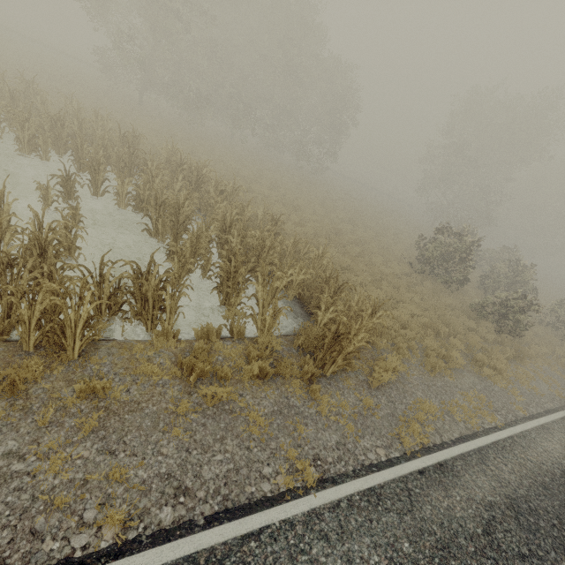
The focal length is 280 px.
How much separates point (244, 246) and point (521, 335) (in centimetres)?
1569

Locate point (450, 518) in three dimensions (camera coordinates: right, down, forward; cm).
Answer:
(292, 410, 491)

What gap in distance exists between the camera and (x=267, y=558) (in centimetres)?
352

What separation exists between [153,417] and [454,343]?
34.2 feet

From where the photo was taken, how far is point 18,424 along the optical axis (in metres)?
3.78

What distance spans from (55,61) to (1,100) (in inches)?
961

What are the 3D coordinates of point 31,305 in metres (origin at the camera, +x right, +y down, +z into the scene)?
(-3.90, 0.36, 4.39)

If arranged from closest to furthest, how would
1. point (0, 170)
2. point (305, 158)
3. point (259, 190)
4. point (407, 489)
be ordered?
point (407, 489), point (0, 170), point (259, 190), point (305, 158)

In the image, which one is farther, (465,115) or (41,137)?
(465,115)

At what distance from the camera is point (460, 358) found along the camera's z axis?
9.52 meters

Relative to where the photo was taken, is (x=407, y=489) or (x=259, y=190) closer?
(x=407, y=489)

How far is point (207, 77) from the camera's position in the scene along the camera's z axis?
86.1 feet

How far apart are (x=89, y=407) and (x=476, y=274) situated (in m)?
29.5

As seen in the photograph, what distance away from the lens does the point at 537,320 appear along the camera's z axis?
19.8 meters

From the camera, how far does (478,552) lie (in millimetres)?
4594

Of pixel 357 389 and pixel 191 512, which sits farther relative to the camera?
pixel 357 389

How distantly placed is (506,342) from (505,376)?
3924 millimetres

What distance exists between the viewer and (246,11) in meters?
25.1

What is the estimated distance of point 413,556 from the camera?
13.7ft

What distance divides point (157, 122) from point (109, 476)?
27169mm

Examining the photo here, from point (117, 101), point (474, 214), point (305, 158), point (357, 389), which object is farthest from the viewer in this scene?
point (474, 214)

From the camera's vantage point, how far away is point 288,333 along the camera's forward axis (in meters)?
8.18
